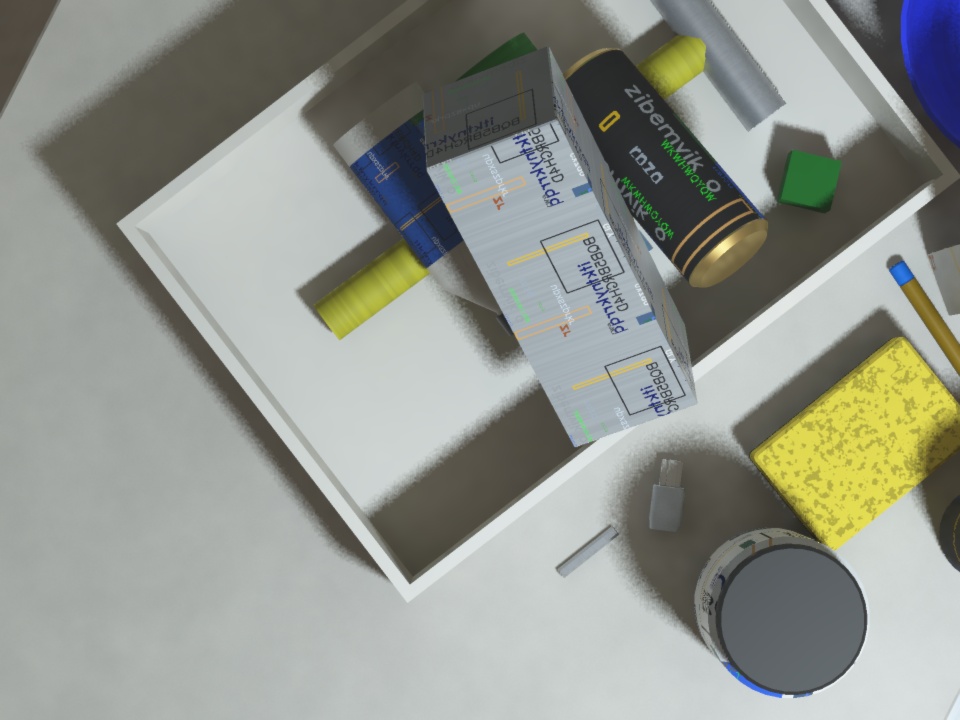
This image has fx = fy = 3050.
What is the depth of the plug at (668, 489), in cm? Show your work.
Actual span ≈ 4.0 cm
Endpoints: (663, 530), (672, 460)
Span in pixels = √((672 - 663)² + (530 - 460)²) = 71 px
Distance from the camera = focal length × actual span / span in pixels = 3050 × 4.0 / 71 = 171.8 cm
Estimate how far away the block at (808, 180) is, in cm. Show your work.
Actual span ≈ 3.0 cm
Endpoints: (802, 207), (815, 155)
Span in pixels = √((815 - 802)² + (207 - 155)²) = 54 px
Distance from the camera = focal length × actual span / span in pixels = 3050 × 3.0 / 54 = 169.4 cm
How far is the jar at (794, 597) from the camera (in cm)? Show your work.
Actual span ≈ 8.5 cm
Endpoints: (725, 667), (838, 554)
Span in pixels = √((838 - 725)² + (667 - 554)²) = 160 px
Distance from the camera = focal length × actual span / span in pixels = 3050 × 8.5 / 160 = 162.0 cm
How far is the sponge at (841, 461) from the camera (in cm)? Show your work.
Actual span ≈ 11.0 cm
Endpoints: (787, 505), (940, 381)
Span in pixels = √((940 - 787)² + (505 - 381)²) = 197 px
Distance from the camera = focal length × actual span / span in pixels = 3050 × 11.0 / 197 = 170.3 cm
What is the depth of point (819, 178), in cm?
170.6
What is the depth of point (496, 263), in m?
1.564
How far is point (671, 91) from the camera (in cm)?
171.6
